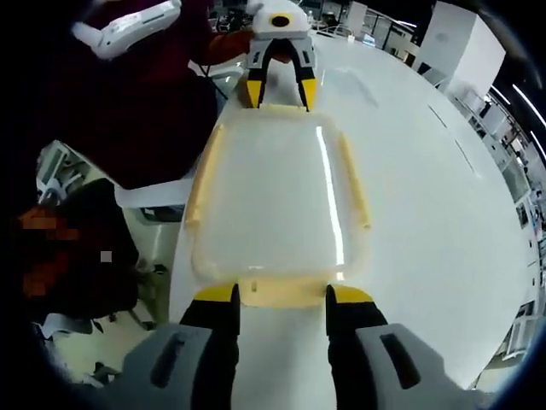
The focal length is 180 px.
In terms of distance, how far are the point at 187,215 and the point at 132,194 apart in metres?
0.27

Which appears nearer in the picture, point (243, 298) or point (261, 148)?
point (243, 298)

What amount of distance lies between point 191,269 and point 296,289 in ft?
0.28

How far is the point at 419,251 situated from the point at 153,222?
0.61m

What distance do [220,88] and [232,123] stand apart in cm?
43.9

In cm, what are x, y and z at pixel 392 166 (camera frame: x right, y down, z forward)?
(14.6, -5.7, 20.8)

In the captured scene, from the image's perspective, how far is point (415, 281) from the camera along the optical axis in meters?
0.14

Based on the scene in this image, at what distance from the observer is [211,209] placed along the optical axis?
15.4 centimetres

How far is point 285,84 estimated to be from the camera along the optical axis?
0.28 m

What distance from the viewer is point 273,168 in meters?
0.18

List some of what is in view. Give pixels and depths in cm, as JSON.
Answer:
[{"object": "white table", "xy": [426, 171], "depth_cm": 21.8}]

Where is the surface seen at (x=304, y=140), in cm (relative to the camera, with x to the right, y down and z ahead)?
(2.5, -8.2, 20.8)

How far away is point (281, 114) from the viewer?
0.750 feet

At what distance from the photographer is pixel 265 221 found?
0.15 m

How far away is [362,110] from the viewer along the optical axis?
10.57 inches

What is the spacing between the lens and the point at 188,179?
301 millimetres

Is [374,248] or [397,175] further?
[397,175]

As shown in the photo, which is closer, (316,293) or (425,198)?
(316,293)
